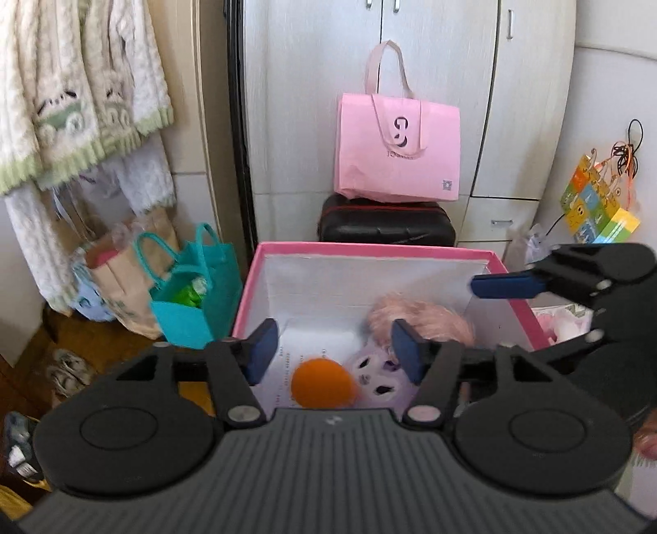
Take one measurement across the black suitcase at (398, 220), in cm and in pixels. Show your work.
Physical size ~ 34.9 cm
Opposite edges: (321, 217), (451, 223)
Size in the image = sqrt((451 - 321)**2 + (223 - 217)**2) = 130 px
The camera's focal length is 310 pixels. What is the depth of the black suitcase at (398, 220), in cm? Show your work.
Distance from the camera = focal length * physical size / size in the image = 310 * 34.9 / 130 = 83.2 cm
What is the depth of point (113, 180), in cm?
87.8
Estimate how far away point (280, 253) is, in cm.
24.6
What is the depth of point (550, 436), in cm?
4.4
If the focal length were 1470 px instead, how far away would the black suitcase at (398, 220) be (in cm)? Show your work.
Distance from the camera = focal length * physical size / size in the image = 1470 * 34.9 / 130 = 394.6 cm
